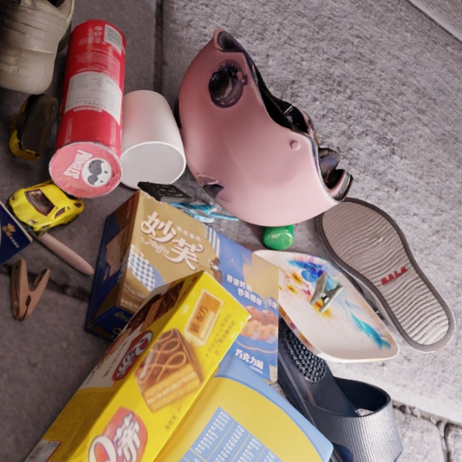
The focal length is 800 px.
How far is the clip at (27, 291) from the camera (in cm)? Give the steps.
Edge pixels: (44, 268), (23, 320)
Physical span parallel to the image plane ~ 5.4 cm
Apparent span = sqrt((44 - 23)**2 + (320 - 268)**2) = 56 px
Depth = focal length * physical span / apparent span = 800 * 5.4 / 56 = 77.1 cm
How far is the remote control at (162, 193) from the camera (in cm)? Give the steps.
Edge pixels: (137, 184), (192, 200)
Physical span parallel to the image plane ~ 6.2 cm
Apparent span = sqrt((192 - 137)**2 + (200 - 184)**2) = 57 px
Depth = focal length * physical span / apparent span = 800 * 6.2 / 57 = 87.0 cm
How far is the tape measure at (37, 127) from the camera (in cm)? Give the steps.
Edge pixels: (44, 93), (26, 160)
Physical span parallel to the image plane ~ 7.1 cm
Apparent span = sqrt((44 - 26)**2 + (160 - 93)**2) = 69 px
Depth = focal length * physical span / apparent span = 800 * 7.1 / 69 = 82.3 cm
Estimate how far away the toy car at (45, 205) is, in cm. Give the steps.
Edge pixels: (23, 225), (80, 199)
Physical span parallel to the image plane ~ 6.3 cm
Apparent span = sqrt((80 - 23)**2 + (225 - 199)**2) = 63 px
Depth = focal length * physical span / apparent span = 800 * 6.3 / 63 = 80.0 cm
